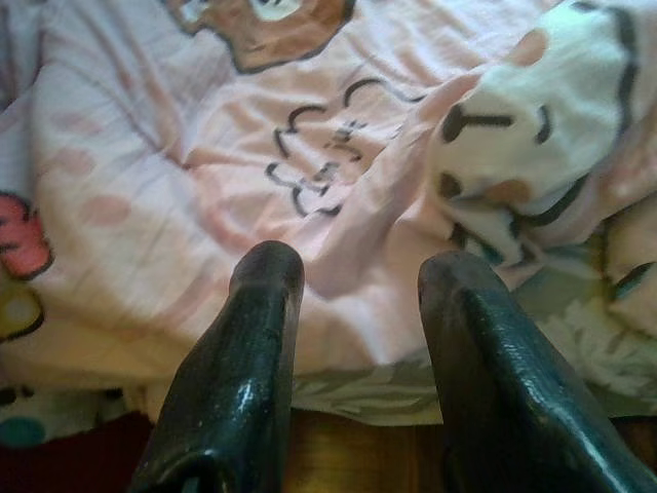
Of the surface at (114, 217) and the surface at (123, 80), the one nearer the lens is the surface at (114, 217).
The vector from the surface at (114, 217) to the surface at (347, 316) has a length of 127 mm.
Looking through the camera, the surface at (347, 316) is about 214 mm away.
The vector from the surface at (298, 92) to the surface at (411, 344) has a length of 202 mm.
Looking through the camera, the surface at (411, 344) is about 224 mm away.
